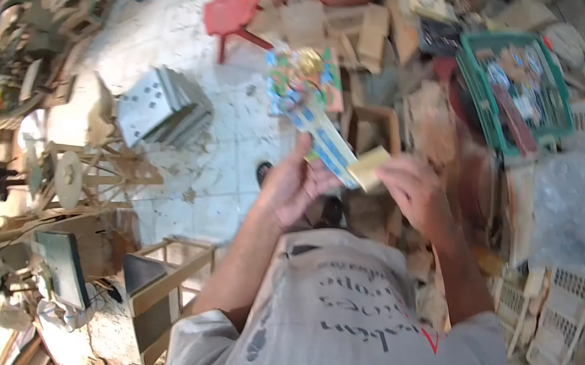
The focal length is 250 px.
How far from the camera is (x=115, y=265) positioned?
1.298 m

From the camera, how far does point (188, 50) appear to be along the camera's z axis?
1.405 meters

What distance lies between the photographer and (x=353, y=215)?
132.2 cm

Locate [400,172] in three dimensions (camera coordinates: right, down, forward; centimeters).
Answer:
(14.2, -1.4, 31.3)

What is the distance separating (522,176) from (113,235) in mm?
1824

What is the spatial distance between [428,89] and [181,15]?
1708 millimetres

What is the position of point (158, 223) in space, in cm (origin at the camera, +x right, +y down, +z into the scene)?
(-83.2, 23.9, 140.1)

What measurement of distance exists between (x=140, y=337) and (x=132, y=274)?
35.7cm

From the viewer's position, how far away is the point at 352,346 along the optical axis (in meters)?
0.198

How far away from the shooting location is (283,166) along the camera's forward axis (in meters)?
0.330

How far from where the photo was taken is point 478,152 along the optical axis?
0.516 metres

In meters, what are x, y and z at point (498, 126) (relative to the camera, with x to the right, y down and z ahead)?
(0.342, -0.102, 0.314)

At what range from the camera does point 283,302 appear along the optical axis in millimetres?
274

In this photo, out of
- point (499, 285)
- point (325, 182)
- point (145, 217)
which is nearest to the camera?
point (325, 182)

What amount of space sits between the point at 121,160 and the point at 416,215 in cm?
161.7

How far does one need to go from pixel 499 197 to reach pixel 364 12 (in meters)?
1.077

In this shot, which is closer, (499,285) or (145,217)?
(499,285)

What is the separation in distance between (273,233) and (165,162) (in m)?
1.294

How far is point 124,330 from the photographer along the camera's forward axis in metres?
1.360

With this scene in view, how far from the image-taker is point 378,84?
1.234 meters

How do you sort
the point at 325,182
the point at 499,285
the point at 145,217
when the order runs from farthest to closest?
the point at 145,217
the point at 499,285
the point at 325,182
